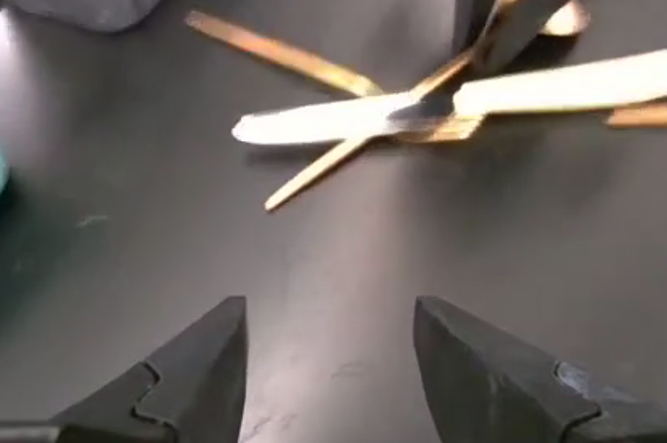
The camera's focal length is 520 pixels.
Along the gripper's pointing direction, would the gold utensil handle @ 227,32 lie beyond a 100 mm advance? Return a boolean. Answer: True
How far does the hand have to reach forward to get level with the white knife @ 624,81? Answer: Approximately 155 mm.
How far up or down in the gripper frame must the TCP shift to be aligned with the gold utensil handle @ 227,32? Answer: Up 60 mm.
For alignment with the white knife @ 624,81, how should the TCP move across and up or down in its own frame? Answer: Right 148 mm; up 38 mm.
